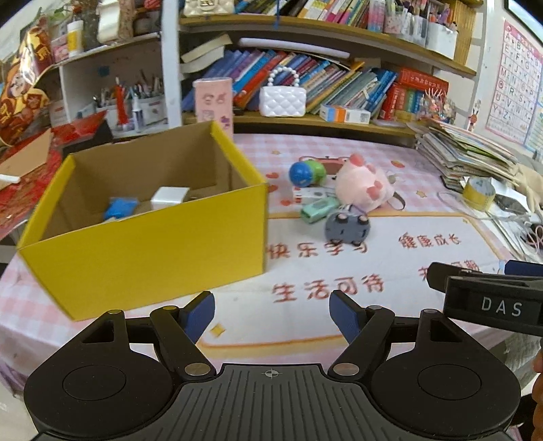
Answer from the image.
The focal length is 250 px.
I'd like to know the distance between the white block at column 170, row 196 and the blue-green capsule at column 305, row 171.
roughly 20.8 cm

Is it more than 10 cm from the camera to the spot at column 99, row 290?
yes

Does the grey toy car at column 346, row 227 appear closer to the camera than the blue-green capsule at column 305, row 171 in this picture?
yes

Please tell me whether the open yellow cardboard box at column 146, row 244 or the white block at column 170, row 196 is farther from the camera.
I'd go with the white block.

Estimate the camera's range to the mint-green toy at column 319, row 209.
Roughly 35.4 cm from the viewpoint.

